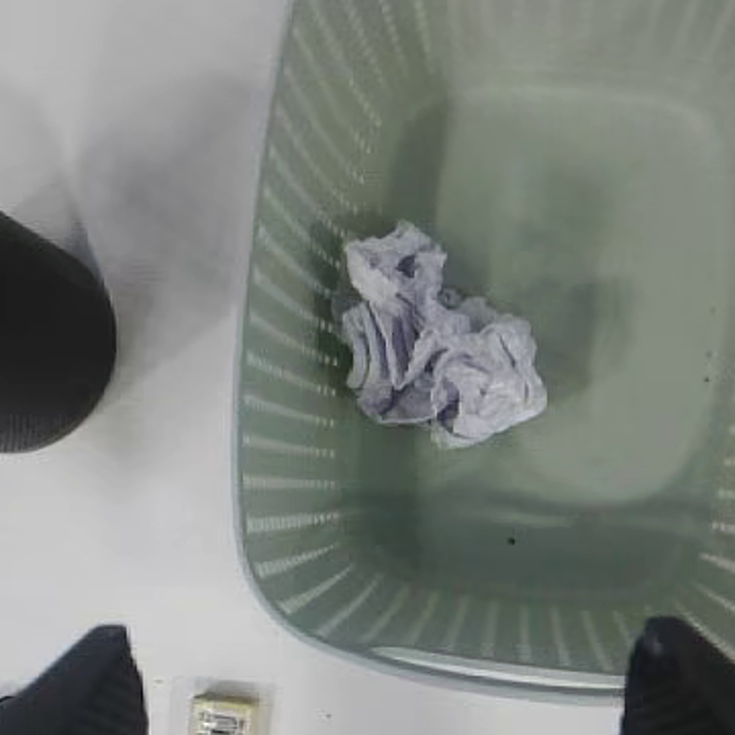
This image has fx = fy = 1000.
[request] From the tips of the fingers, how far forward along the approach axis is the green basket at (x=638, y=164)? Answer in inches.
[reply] 9.8 inches.
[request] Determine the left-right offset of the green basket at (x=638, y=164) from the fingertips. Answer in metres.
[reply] 0.094 metres right.
